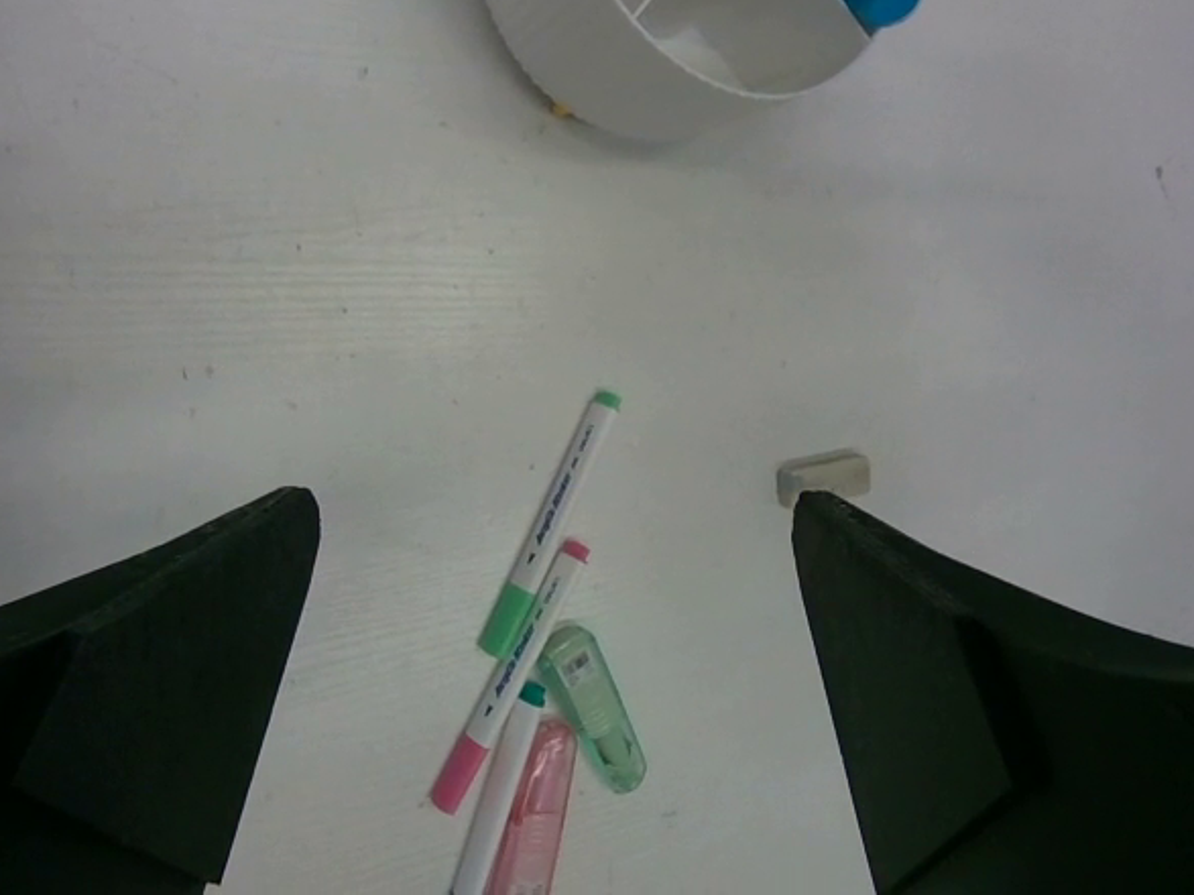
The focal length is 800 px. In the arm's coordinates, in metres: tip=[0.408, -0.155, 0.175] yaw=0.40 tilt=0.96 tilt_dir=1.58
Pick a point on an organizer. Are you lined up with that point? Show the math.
Organizer: pixel (635, 60)
Where the gripper would land, going straight down: (355, 450)
Error right in the image ≈ 0.075 m
Error up in the image ≈ 0.130 m
Image right, in the arm's axes = (cos(yaw), sin(yaw)) = (cos(0.40), sin(0.40)) = (0.921, 0.389)
Image up, in the arm's axes = (-sin(yaw), cos(yaw)) = (-0.389, 0.921)
Move = error right · image right + error up · image up = 0.075 · (0.921, 0.389) + 0.130 · (-0.389, 0.921) = (0.019, 0.149) m
Target = tip + move = (0.408, -0.155) + (0.019, 0.149) = (0.427, -0.006) m
Distance to move = √(0.019² + 0.149²) = 0.150 m
Lined up (within 0.02 m)? 0.150 ≥ 0.02, so no
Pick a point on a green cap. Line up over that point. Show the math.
Green cap: pixel (513, 605)
Where the gripper would land, going straight down: (355, 450)
Error right in the image ≈ 0.064 m
Error up in the image ≈ -0.068 m
Image right, in the arm's axes = (cos(yaw), sin(yaw)) = (cos(0.40), sin(0.40)) = (0.921, 0.389)
Image up, in the arm's axes = (-sin(yaw), cos(yaw)) = (-0.389, 0.921)
Move = error right · image right + error up · image up = 0.064 · (0.921, 0.389) + (-0.068) · (-0.389, 0.921) = (0.085, -0.038) m
Target = tip + move = (0.408, -0.155) + (0.085, -0.038) = (0.493, -0.193) m
Distance to move = √(0.085² + (-0.038)²) = 0.093 m
Already lined up (within 0.02 m)? 0.093 ≥ 0.02, so no
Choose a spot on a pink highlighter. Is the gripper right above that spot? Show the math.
Pink highlighter: pixel (531, 839)
Where the gripper would land, going straight down: (355, 450)
Error right in the image ≈ 0.070 m
Error up in the image ≈ -0.171 m
Image right, in the arm's axes = (cos(yaw), sin(yaw)) = (cos(0.40), sin(0.40)) = (0.921, 0.389)
Image up, in the arm's axes = (-sin(yaw), cos(yaw)) = (-0.389, 0.921)
Move = error right · image right + error up · image up = 0.070 · (0.921, 0.389) + (-0.171) · (-0.389, 0.921) = (0.131, -0.130) m
Target = tip + move = (0.408, -0.155) + (0.131, -0.130) = (0.539, -0.285) m
Distance to move = √(0.131² + (-0.130)²) = 0.185 m
Lined up (within 0.02 m)? 0.185 ≥ 0.02, so no
